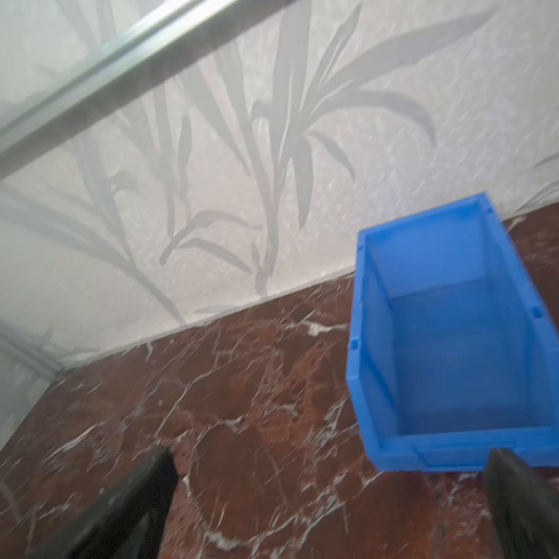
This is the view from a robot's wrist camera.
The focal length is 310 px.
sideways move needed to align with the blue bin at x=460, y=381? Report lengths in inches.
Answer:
right by 5.7 inches
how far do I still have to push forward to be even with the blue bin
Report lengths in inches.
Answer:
7.4 inches
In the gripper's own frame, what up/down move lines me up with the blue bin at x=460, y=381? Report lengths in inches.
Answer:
down by 5.9 inches
